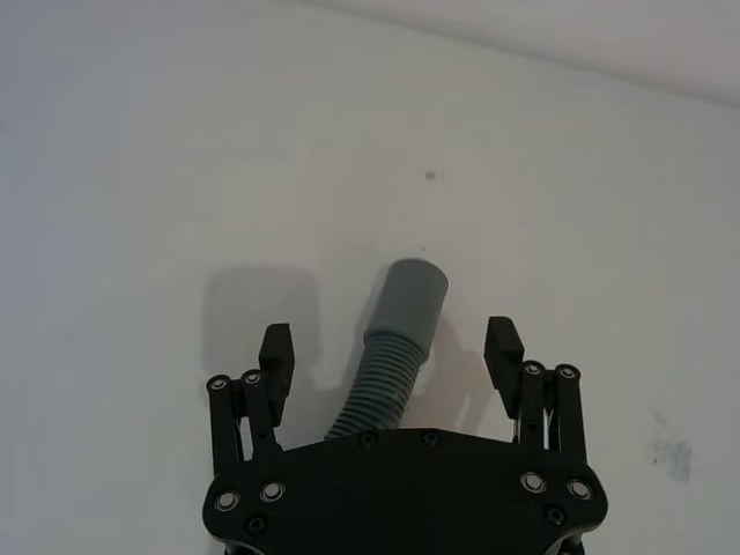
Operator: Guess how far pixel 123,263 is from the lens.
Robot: 20.5 cm
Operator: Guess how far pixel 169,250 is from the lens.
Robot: 21.1 cm
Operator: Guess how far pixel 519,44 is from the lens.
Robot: 33.7 cm
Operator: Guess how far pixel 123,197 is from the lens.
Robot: 22.3 cm
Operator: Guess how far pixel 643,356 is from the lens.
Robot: 20.5 cm
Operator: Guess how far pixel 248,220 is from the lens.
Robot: 22.3 cm
